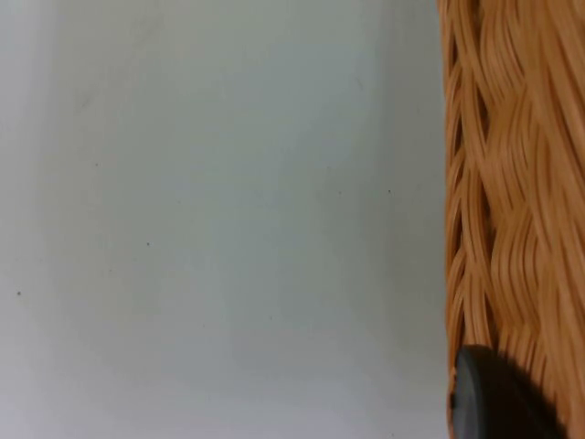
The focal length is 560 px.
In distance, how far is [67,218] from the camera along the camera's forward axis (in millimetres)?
271

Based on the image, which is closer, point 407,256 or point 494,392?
point 494,392

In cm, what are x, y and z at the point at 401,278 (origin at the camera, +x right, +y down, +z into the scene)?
(6.3, 2.9, 33.3)

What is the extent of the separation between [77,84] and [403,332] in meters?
0.22

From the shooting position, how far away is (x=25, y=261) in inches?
10.26

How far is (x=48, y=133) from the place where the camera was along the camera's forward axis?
0.27m

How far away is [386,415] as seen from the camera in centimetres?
31.3

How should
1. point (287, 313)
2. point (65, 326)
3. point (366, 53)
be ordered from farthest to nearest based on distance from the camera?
point (366, 53), point (287, 313), point (65, 326)

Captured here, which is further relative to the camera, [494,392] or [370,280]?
[370,280]

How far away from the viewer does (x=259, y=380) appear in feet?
0.95

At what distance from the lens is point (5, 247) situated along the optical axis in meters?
0.26

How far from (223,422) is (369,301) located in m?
0.10

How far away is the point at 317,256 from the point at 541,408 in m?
0.20

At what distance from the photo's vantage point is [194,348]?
281 millimetres

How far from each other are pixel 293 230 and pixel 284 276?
0.03 m

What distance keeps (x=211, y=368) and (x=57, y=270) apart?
88mm

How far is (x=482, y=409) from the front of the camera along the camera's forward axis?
0.12m

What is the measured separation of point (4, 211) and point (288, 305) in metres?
0.15

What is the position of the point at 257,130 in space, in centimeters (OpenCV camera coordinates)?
(-2.2, -5.6, 31.5)

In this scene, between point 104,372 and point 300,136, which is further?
point 300,136

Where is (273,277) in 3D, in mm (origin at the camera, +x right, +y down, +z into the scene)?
(-12, 26, 303)

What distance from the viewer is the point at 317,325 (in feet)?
1.01

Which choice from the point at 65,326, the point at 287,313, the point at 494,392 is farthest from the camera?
the point at 287,313
